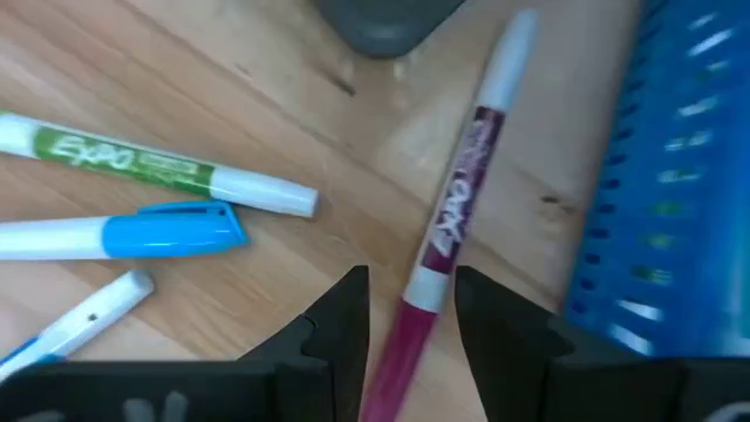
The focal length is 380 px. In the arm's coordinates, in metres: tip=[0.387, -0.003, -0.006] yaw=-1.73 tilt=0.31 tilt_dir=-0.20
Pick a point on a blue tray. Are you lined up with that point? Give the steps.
Blue tray: pixel (680, 176)
Going straight down, the gripper lands at: (412, 277)
Gap right in the image ≈ 0.055 m
Gap up in the image ≈ 0.028 m
Image right, in the arm's axes = (cos(yaw), sin(yaw)) = (cos(-1.73), sin(-1.73)) = (-0.159, -0.987)
Image up, in the arm's axes = (-sin(yaw), cos(yaw)) = (0.987, -0.159)
Move = gap right × image right + gap up × image up = 0.055 × (-0.159, -0.987) + 0.028 × (0.987, -0.159) = (0.019, -0.059) m
Goal = tip + move = (0.387, -0.003) + (0.019, -0.059) = (0.406, -0.062) m
Length of the move = √(0.019² + (-0.059)²) = 0.062 m
Lined up (within 0.02 m)? 0.062 ≥ 0.02, so no
